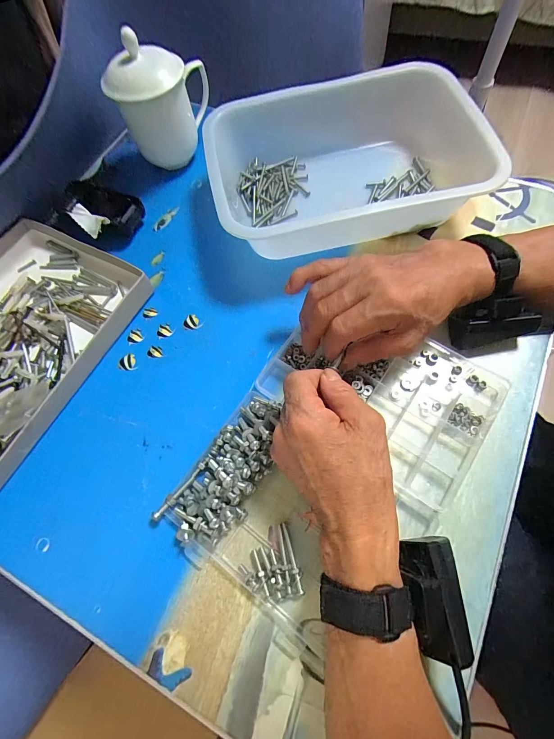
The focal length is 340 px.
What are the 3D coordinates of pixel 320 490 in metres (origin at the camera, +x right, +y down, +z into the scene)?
(0.030, 0.081, 0.229)

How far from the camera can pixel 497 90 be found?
1101 millimetres

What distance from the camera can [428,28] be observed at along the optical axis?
115.0 cm

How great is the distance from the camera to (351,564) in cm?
21.1

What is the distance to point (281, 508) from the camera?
0.939 ft

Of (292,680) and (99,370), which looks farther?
(99,370)

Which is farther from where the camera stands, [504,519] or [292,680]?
[504,519]

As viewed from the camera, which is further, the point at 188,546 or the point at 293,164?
the point at 293,164

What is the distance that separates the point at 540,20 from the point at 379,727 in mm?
1791

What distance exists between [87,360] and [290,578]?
0.28 m

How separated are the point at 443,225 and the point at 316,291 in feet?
0.69

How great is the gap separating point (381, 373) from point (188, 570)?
0.768 feet

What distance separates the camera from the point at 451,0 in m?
1.31

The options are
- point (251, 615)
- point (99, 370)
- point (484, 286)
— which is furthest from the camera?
point (99, 370)

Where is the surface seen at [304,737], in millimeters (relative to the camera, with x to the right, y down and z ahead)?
(18, 249, 230)

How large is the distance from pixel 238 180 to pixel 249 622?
0.46 m

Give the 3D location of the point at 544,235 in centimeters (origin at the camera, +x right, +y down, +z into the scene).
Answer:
(24.0, -12.0, 30.5)

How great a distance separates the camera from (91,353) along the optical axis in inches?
14.03

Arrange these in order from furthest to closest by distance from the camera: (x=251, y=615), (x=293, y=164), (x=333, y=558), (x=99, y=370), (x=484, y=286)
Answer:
(x=293, y=164) > (x=99, y=370) > (x=484, y=286) > (x=251, y=615) > (x=333, y=558)

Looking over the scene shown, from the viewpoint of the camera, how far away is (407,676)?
0.20m

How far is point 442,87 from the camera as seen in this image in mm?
396

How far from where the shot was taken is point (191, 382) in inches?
13.35

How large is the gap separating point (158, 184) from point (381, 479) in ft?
1.53
